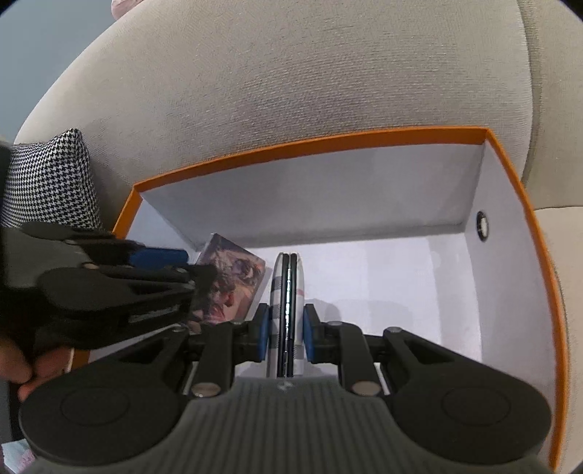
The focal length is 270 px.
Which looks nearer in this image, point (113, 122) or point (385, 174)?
point (385, 174)

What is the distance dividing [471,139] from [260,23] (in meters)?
0.186

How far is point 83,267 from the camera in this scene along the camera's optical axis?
0.090 metres

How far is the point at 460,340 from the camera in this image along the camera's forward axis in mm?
178

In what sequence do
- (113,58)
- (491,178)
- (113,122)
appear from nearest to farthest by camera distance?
(491,178), (113,58), (113,122)

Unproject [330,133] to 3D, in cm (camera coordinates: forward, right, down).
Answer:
(22.1, 3.7, -9.6)

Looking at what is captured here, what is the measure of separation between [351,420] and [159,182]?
241 mm

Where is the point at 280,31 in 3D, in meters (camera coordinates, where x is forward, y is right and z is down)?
(0.171, -0.006, -0.173)

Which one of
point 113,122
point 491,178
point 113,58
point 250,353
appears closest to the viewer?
point 250,353

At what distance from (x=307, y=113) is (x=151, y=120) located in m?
0.166

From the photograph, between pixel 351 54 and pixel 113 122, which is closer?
pixel 351 54

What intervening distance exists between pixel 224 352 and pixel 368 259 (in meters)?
0.190

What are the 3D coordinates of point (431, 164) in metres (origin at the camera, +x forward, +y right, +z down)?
(0.169, 0.102, -0.057)

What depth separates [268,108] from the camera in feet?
0.710

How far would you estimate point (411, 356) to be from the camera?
0.070 meters

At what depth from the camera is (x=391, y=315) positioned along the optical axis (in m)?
0.210

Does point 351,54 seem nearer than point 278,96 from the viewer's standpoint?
Yes

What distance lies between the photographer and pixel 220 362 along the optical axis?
2.68 inches

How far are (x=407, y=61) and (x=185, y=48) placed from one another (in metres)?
0.193

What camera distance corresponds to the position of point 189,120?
23.7 centimetres

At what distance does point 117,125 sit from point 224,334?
29.6 centimetres

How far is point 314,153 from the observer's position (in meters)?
0.183

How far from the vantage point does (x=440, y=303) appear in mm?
200
